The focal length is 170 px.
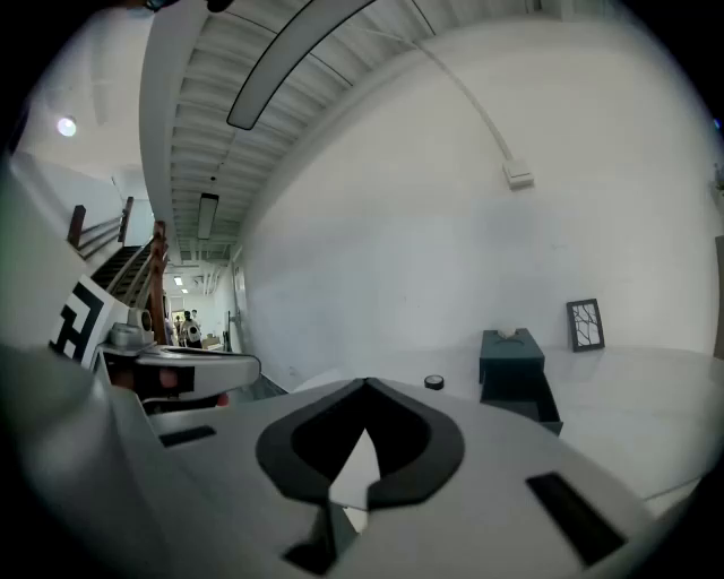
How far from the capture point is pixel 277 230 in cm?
126.2

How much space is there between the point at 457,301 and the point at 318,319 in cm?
76.2

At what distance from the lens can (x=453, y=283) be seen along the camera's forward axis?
0.56 meters

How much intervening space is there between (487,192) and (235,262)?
8.883 feet

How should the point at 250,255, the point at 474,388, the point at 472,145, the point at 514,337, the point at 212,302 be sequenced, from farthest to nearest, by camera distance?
1. the point at 212,302
2. the point at 250,255
3. the point at 472,145
4. the point at 514,337
5. the point at 474,388

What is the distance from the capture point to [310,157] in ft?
3.18

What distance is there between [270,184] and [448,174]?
156.5 centimetres

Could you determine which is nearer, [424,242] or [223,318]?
[424,242]

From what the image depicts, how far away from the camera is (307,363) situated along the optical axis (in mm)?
1122

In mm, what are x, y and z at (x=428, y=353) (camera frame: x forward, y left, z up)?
(575, -228, -226)

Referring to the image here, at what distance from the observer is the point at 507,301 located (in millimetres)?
451

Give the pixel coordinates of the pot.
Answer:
(436, 382)

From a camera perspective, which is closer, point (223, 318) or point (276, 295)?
point (276, 295)

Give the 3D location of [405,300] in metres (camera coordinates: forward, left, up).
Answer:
(0.667, -0.162, -0.038)

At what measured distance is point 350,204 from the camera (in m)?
0.79

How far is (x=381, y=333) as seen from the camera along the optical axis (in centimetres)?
74.4

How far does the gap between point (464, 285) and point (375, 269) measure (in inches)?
14.39

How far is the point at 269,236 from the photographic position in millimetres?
1362
